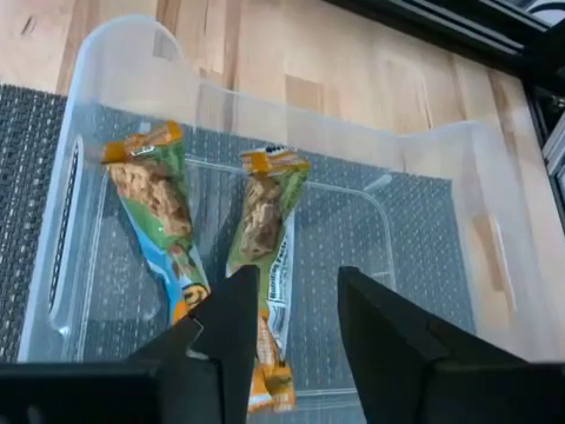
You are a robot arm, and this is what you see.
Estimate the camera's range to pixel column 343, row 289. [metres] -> 0.097 metres
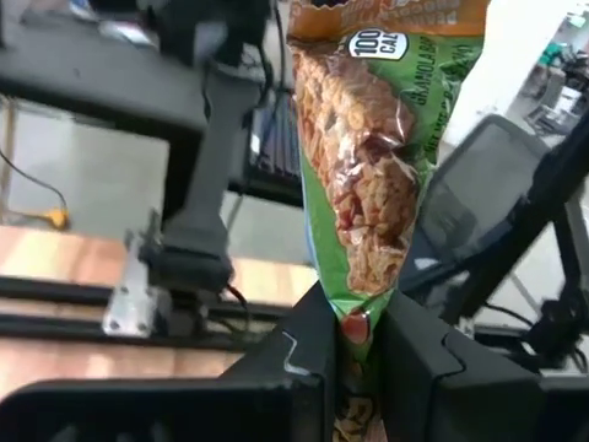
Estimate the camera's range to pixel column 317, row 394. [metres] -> 0.057 metres
